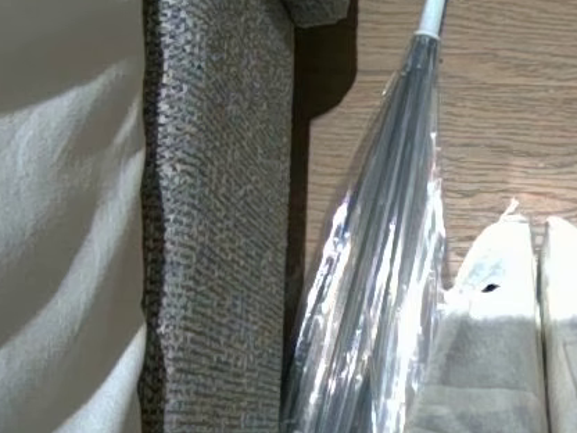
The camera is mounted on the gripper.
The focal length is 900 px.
From the viewpoint, pixel (552, 204) is farther than pixel (339, 4) by approximately 10.1cm.
Taking pixel (243, 236) as the reference, pixel (459, 151) is farther away by 22.9cm.
The actual distance between pixel (339, 4) and pixel (253, 46) is close to 11.1cm.
distance from pixel (552, 204) to pixel (459, 151) is roughly 7.9cm
Seen from the camera, pixel (545, 18) lies at a depth of 66.3cm.
As the crow flies, pixel (243, 236) to pixel (407, 213) is 23.2cm.
